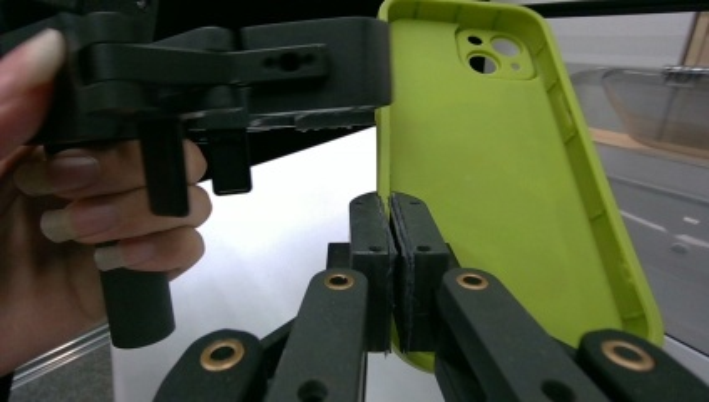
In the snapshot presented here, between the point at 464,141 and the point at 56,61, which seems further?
the point at 464,141

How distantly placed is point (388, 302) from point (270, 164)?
0.421 meters

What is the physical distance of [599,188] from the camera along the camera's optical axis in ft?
0.512

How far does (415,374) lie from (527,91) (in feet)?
0.544

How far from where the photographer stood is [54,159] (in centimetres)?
12.2

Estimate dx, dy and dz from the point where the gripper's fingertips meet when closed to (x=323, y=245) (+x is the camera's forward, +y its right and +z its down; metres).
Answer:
(0.194, -0.034, 0.031)

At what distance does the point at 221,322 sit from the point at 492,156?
19.9cm

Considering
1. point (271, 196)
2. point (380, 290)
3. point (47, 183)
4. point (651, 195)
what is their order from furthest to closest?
point (271, 196), point (651, 195), point (47, 183), point (380, 290)

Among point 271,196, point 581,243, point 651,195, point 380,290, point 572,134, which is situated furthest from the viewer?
point 271,196

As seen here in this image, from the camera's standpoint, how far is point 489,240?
0.504 feet

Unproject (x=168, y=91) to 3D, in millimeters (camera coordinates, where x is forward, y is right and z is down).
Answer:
(97, -50, -29)

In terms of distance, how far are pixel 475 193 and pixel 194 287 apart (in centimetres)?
22.2

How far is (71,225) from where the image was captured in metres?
0.129

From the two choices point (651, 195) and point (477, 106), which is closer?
point (477, 106)

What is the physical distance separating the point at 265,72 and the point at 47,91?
63 mm

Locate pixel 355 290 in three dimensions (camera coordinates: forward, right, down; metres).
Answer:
(0.066, 0.000, 0.016)

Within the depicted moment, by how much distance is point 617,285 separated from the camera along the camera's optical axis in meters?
0.134

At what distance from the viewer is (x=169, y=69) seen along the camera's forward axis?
3.56 inches

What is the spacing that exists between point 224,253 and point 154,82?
0.244 meters

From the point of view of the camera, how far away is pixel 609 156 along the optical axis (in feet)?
1.231

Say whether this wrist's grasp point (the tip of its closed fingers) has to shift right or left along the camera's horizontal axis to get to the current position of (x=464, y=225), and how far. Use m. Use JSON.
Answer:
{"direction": "right", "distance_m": 0.039}

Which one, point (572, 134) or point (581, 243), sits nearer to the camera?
point (581, 243)

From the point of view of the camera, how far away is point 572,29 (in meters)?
1.305

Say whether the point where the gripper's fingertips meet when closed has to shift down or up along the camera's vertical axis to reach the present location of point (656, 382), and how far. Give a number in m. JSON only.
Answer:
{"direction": "down", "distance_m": 0.018}

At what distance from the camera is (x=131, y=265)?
14.4 cm

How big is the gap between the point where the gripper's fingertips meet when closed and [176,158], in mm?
67

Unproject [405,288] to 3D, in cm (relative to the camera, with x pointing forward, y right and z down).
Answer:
(7.8, 1.1, 1.9)
